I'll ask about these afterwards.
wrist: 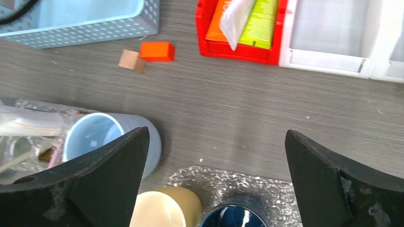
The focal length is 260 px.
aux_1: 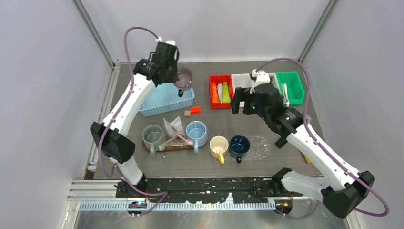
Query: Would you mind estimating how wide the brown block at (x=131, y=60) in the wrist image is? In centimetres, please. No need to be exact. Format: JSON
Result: {"answer_cm": 4}
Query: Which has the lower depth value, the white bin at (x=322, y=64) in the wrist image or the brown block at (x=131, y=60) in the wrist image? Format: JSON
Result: {"answer": "white bin"}
